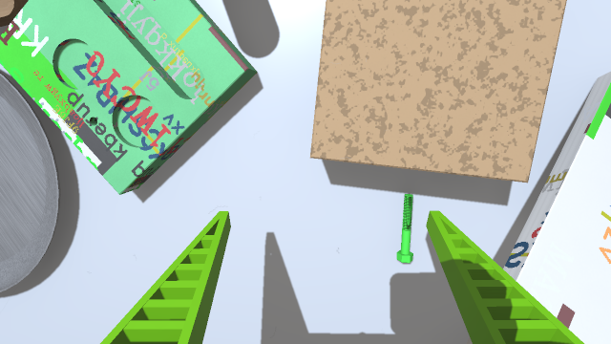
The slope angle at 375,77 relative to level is 0°.
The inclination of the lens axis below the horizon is 78°.
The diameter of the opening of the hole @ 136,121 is 2.8 centimetres.
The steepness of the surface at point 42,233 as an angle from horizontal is 21°.
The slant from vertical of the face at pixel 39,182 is 90°.
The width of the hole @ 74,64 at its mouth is 2.6 centimetres.
